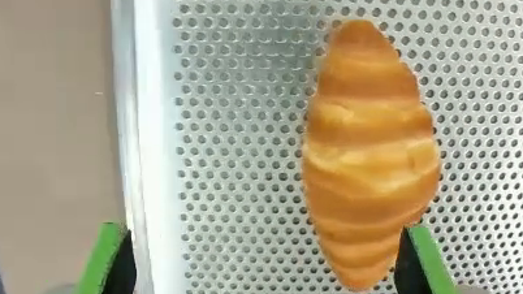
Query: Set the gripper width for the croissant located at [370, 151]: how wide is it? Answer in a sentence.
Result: The estimated width of the croissant located at [370, 151] is 65 millimetres.
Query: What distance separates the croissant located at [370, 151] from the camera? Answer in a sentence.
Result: The camera sees the croissant located at [370, 151] at a depth of 205 millimetres.
